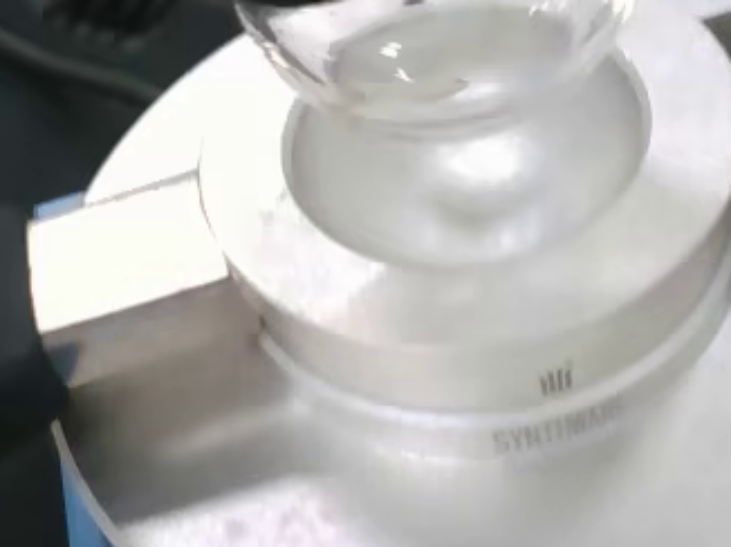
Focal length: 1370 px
Is pixel (63, 523) less than 0.71 meters away from where the picture was taken? yes
How much is the distance from pixel (63, 523) to pixel (160, 220) in metres? A rough figure will do. approx. 0.12 meters
0.32 meters: is pixel (442, 413) farther than that from the camera? no
Not the pixel distance, the real one: how far is pixel (81, 366) from pixel (523, 249) in metres? A rough figure will do. approx. 0.07 meters
What's the range from the camera to pixel (59, 270) in metres? A rough figure will do. approx. 0.20 meters
For this image, determine the depth of pixel (523, 249). Give it in metres. A rough figure will do. approx. 0.19 meters
